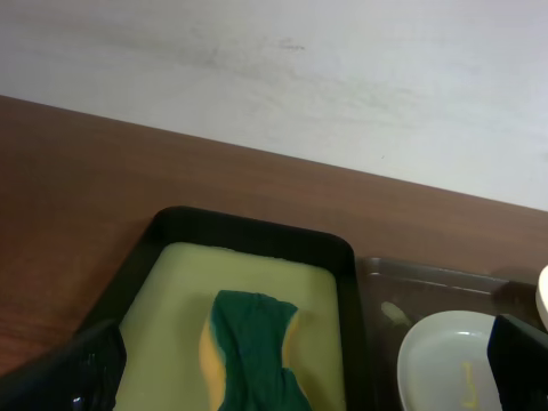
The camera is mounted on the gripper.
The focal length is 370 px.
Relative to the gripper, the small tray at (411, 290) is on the right.
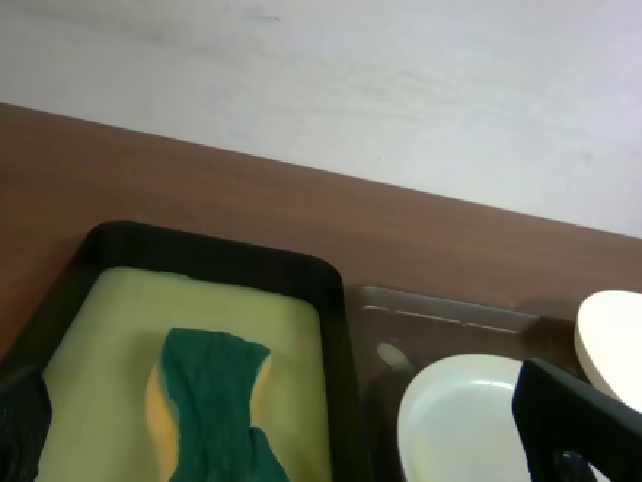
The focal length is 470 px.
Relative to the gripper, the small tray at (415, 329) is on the right.
